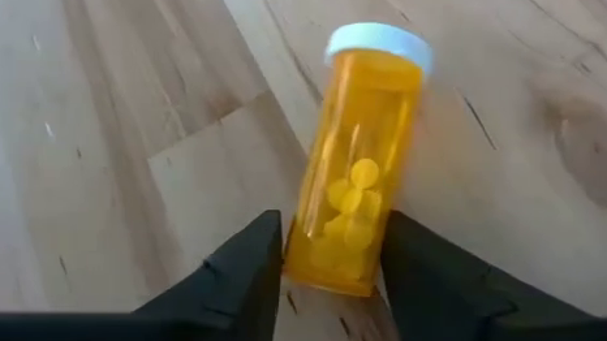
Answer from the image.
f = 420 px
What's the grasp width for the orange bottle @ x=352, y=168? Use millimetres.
22 millimetres
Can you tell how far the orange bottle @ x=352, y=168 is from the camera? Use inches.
3.8 inches
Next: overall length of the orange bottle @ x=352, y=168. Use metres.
0.064 metres
